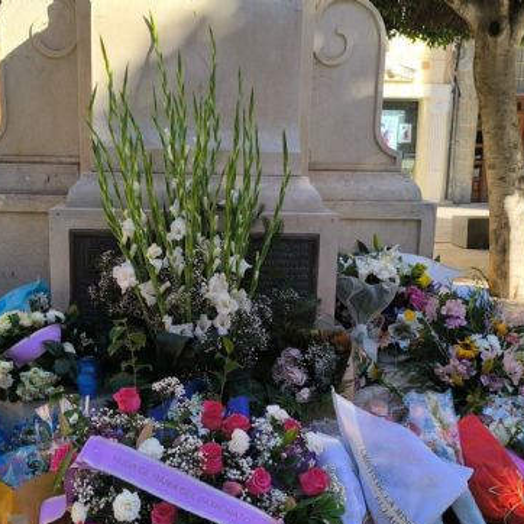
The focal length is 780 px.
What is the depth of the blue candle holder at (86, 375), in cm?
344.1
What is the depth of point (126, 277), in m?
3.264
